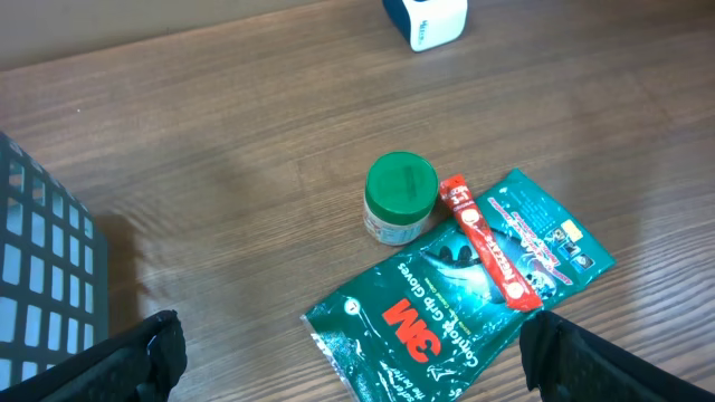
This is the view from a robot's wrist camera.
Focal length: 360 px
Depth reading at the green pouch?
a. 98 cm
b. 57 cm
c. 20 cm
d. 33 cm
d
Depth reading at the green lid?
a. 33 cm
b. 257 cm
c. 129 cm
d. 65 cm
a
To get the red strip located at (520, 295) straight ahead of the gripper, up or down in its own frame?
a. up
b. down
b
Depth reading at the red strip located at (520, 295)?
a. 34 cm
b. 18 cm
a
